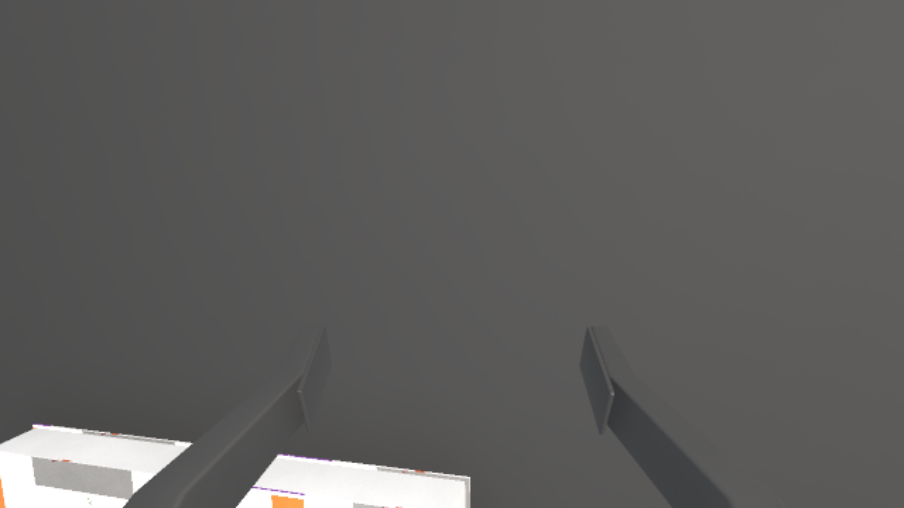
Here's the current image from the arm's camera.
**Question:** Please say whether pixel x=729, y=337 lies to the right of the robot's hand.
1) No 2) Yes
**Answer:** 2) Yes

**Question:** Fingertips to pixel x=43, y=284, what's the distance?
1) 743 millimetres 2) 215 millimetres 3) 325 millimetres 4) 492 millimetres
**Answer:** 2) 215 millimetres

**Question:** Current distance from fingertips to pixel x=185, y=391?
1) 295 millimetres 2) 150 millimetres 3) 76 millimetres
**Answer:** 2) 150 millimetres

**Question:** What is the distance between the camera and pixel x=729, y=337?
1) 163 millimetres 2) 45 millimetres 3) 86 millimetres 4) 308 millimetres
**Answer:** 1) 163 millimetres

